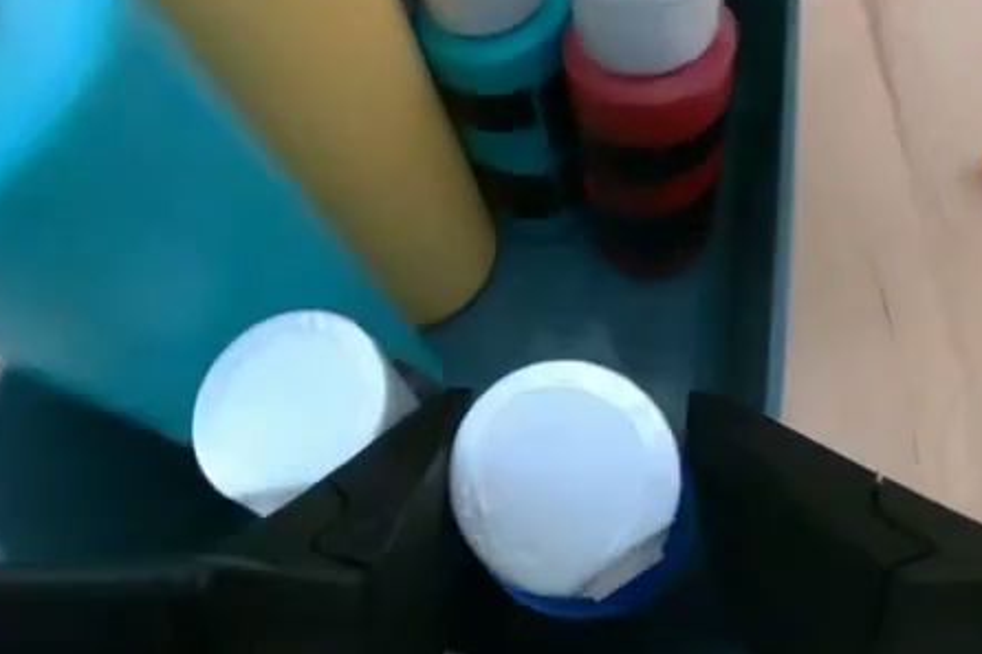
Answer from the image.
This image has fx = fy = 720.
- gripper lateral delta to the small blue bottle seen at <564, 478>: left: 0.5cm
